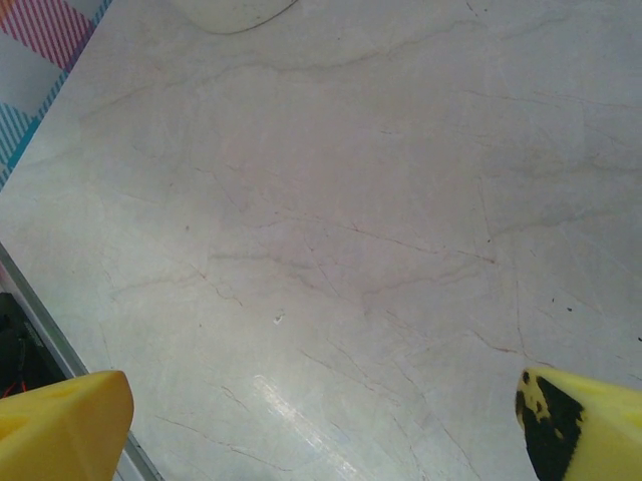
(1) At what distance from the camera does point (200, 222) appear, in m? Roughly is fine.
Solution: 0.37
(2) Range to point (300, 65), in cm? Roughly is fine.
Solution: 36
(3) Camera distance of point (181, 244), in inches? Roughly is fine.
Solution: 15
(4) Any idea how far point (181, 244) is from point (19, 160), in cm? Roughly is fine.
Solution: 38
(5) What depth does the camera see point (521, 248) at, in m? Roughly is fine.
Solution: 0.24
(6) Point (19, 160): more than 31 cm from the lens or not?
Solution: yes
